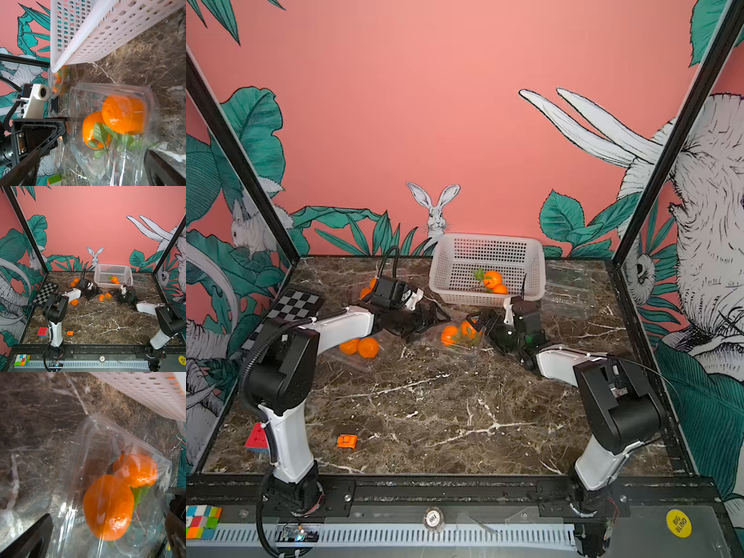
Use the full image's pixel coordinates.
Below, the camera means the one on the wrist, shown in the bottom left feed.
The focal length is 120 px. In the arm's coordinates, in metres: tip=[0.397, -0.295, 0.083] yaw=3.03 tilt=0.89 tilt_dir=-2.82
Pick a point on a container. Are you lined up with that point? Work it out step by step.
Container: at (81, 453)
Going straight down, the gripper lands at: (68, 494)
Offset right in the image ≈ 0.019 m
Offset up in the image ≈ 0.044 m
Image right, in the arm's axes = (cos(yaw), sin(yaw)) = (cos(3.03), sin(3.03)) = (-0.994, 0.111)
Image up, in the arm's axes = (-sin(yaw), cos(yaw)) = (-0.111, -0.994)
Move = offset right × image right + offset up × image up = 0.019 × (-0.994, 0.111) + 0.044 × (-0.111, -0.994) = (-0.024, -0.042) m
Goal = tip + move = (0.397, -0.295) + (-0.024, -0.042) = (0.373, -0.337) m
Length of the move = √((-0.024)² + (-0.042)²) = 0.048 m
Lined up (within 0.02 m)? 0.048 ≥ 0.02, so no
